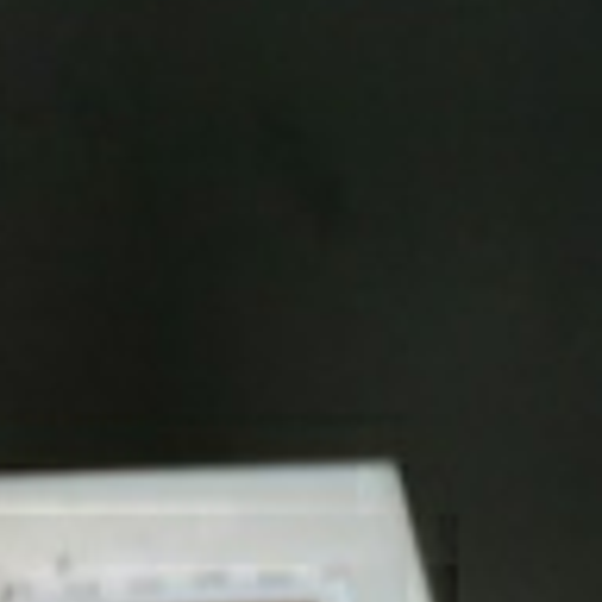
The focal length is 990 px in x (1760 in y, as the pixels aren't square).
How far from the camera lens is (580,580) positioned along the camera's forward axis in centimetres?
15.5

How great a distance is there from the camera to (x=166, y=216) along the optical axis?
0.144m

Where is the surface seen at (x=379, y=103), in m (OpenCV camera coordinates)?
(0.011, -0.016, 0.144)

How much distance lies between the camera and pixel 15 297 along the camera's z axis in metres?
0.145

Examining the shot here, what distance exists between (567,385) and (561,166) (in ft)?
0.062

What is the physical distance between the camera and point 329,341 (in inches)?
5.84

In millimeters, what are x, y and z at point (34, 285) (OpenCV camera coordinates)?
(-39, -1, 145)

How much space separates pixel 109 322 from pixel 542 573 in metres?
0.070

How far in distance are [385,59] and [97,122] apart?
42 mm

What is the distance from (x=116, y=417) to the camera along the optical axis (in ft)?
0.487

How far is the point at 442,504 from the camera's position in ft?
0.501

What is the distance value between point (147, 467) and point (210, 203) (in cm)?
2.5

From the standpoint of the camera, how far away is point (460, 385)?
150 millimetres

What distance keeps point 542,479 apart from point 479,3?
4.2 cm

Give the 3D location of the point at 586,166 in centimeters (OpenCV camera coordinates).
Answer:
(4.1, -1.1, 14.7)

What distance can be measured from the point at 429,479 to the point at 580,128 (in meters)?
0.036

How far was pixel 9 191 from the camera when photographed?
14.3cm

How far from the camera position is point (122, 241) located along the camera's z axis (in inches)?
5.70
